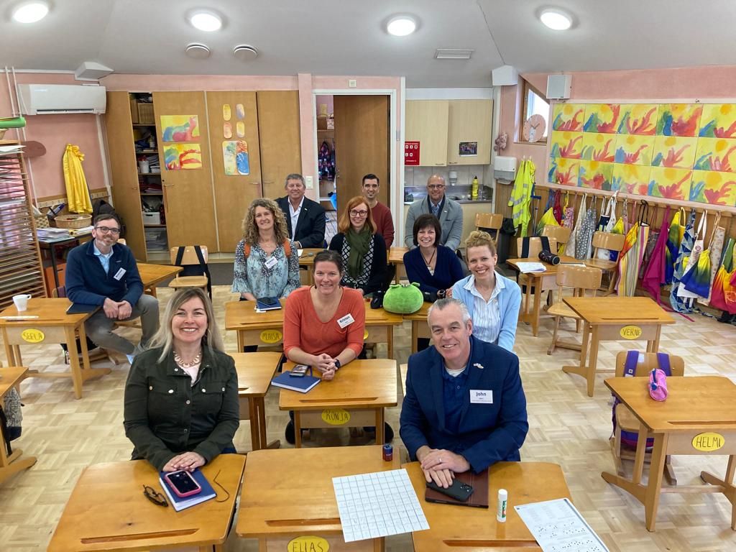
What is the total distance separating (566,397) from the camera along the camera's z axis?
4.49m

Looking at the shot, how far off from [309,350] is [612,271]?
4434 mm

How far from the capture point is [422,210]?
6078 mm

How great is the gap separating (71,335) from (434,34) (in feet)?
18.4

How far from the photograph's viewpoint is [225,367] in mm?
2592

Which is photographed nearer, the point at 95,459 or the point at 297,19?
the point at 95,459

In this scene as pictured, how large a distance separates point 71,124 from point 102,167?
2.53ft

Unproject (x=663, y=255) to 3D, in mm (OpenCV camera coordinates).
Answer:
(3434, -238, 6430)

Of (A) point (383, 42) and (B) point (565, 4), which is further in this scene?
(A) point (383, 42)

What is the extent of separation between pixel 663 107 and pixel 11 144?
280 inches

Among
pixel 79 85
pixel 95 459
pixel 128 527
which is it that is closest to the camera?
pixel 128 527

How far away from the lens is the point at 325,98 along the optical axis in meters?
9.72

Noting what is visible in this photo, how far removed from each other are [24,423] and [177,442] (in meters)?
2.40

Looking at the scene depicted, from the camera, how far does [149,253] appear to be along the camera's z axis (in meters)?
8.66

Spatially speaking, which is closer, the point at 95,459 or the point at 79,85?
the point at 95,459

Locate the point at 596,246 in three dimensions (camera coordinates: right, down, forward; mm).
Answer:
(2698, -352, 6527)

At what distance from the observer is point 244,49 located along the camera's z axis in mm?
7223

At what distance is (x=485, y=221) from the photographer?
7.83m

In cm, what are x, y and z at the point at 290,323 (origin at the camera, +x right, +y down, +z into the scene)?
(-47, 29, 334)

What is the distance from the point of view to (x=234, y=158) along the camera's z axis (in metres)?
8.20

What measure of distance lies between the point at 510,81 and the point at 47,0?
5.83 m

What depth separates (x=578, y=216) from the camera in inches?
287

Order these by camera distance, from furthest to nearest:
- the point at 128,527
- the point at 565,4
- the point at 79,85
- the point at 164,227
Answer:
the point at 164,227 > the point at 79,85 > the point at 565,4 > the point at 128,527
